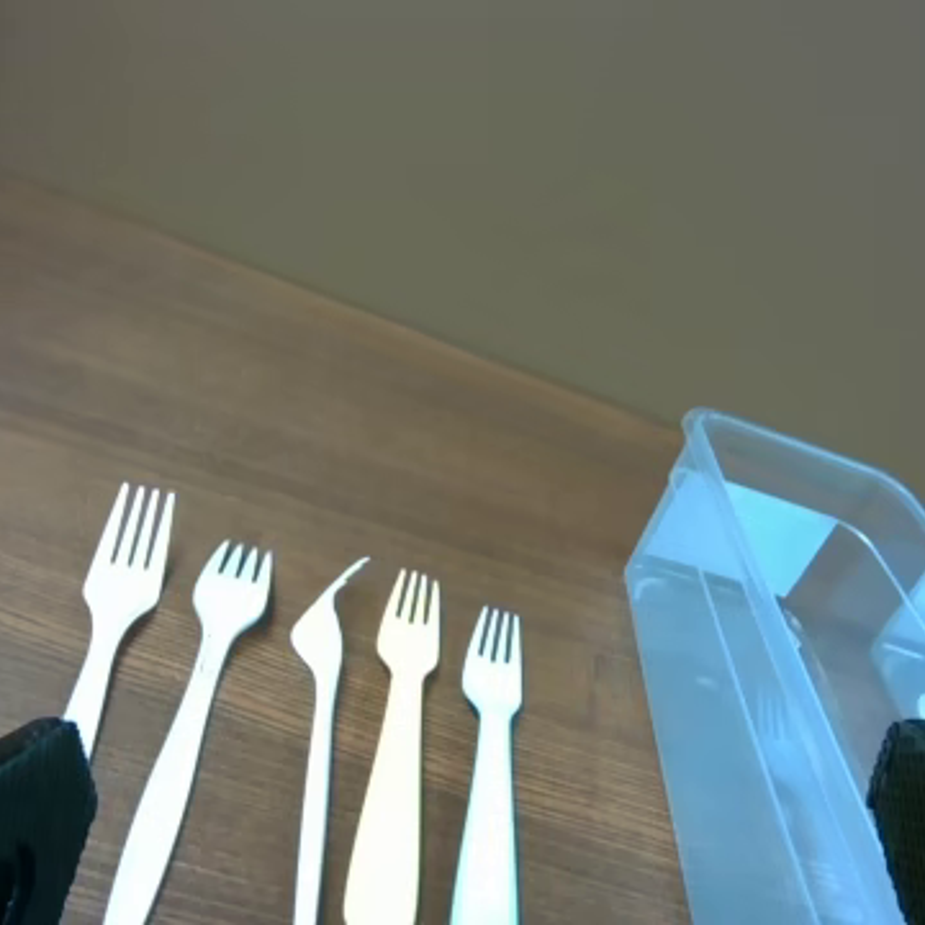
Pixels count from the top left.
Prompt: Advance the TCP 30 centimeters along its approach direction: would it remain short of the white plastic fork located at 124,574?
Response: No

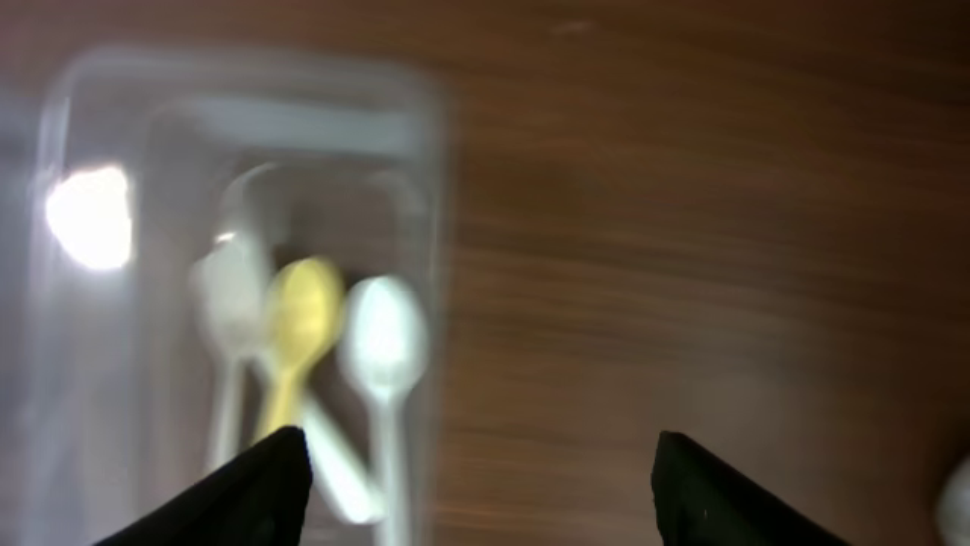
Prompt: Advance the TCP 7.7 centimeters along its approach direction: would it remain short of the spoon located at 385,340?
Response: Yes

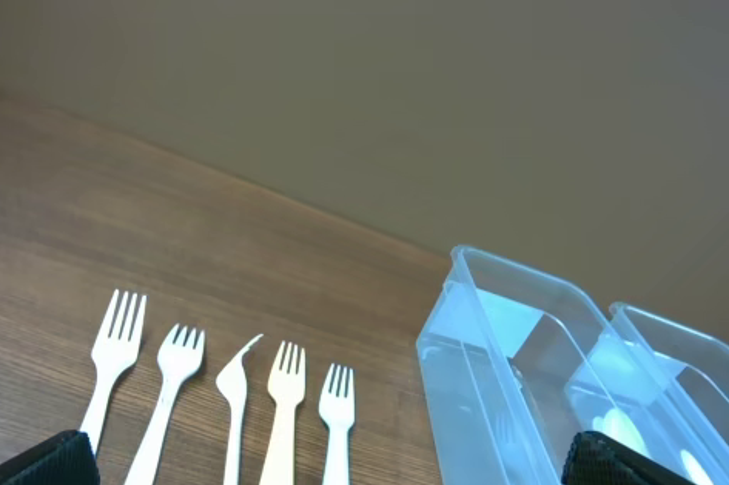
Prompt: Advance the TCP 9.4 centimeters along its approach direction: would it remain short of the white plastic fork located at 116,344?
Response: Yes

